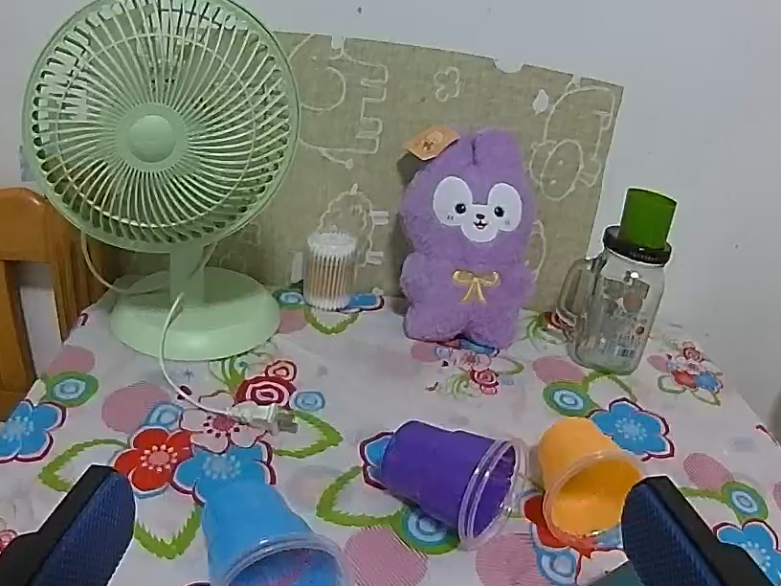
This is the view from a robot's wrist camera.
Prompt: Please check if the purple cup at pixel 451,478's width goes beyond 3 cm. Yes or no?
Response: Yes.

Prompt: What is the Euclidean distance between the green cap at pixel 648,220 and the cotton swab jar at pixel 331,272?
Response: 33.0 cm.

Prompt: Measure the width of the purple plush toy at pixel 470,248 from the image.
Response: 12.7 cm.

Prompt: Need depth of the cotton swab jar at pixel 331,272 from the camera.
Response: 62.7 cm.

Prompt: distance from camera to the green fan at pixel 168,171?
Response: 40.5 cm.

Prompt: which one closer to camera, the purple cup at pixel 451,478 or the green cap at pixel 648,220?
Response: The purple cup.

